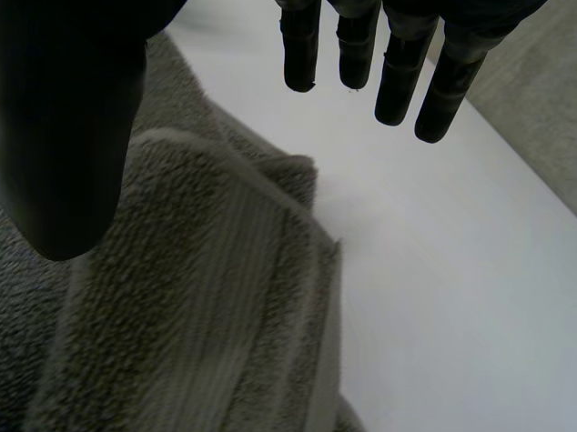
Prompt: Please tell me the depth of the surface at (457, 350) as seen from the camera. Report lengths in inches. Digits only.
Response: 13.9

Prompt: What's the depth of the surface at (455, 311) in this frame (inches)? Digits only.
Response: 14.9

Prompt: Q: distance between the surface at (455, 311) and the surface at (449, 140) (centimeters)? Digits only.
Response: 28.6

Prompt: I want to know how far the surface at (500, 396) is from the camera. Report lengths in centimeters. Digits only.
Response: 34.2

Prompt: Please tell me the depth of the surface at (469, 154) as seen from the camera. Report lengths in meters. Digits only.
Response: 0.553

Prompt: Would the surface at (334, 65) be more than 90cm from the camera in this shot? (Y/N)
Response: N

